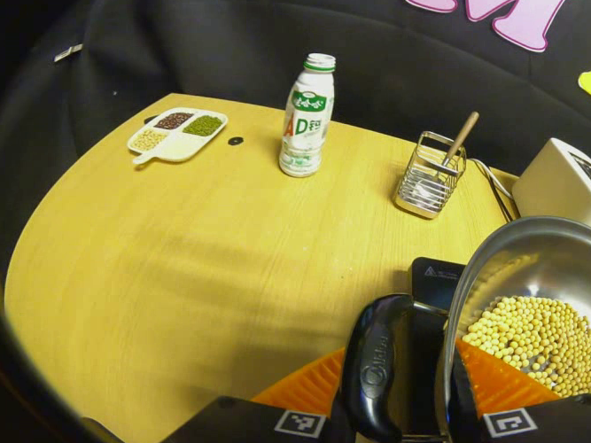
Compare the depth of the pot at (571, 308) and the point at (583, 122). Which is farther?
The point at (583, 122).
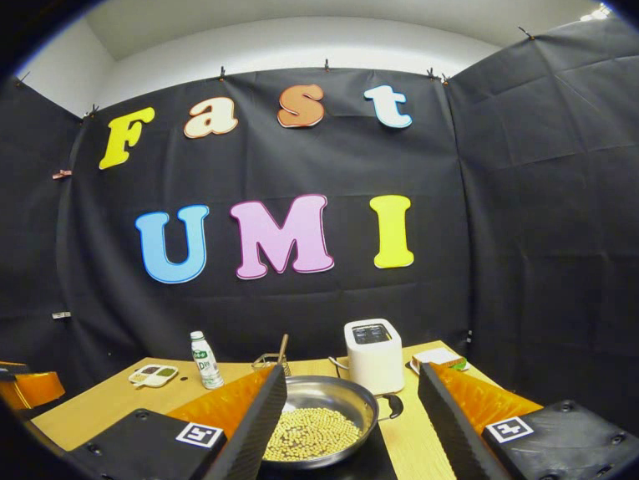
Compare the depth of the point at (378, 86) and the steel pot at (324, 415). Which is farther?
The point at (378, 86).
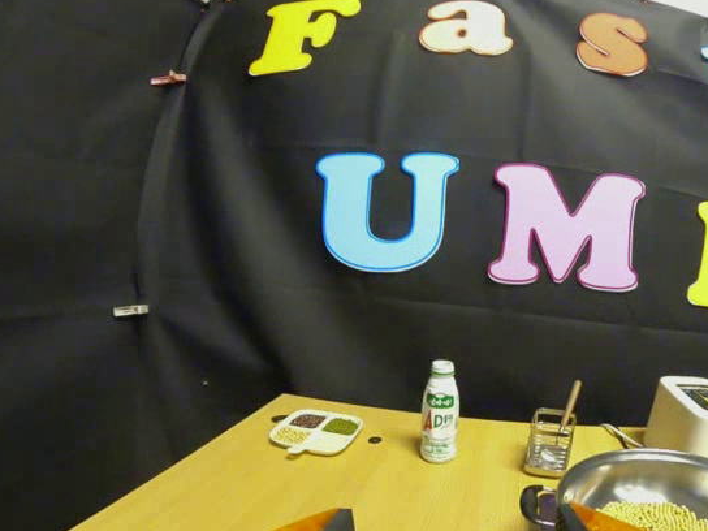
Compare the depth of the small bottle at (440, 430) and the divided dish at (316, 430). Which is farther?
The divided dish.
